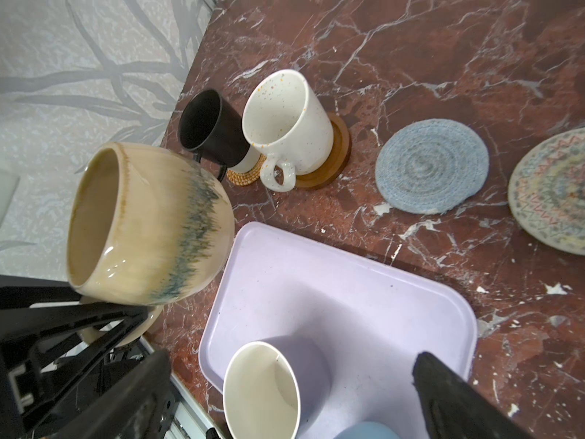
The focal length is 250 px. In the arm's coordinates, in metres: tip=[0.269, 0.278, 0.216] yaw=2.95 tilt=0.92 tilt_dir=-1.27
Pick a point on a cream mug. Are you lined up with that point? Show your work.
Cream mug: pixel (151, 231)
Spot straight below the gripper: (388, 325)
Error right in the image ≈ -0.073 m
Error up in the image ≈ 0.055 m
Image right, in the arm's axes = (cos(yaw), sin(yaw)) = (cos(2.95), sin(2.95)) = (-0.982, 0.190)
Image up, in the arm's axes = (-sin(yaw), cos(yaw)) = (-0.190, -0.982)
Move = error right × image right + error up × image up = -0.073 × (-0.982, 0.190) + 0.055 × (-0.190, -0.982) = (0.061, -0.068) m
New position = tip + move = (0.269, 0.278) + (0.061, -0.068) = (0.330, 0.210) m
Distance to move = √(0.061² + (-0.068)²) = 0.091 m
Lined up (within 0.02 m)? 0.091 ≥ 0.02, so no
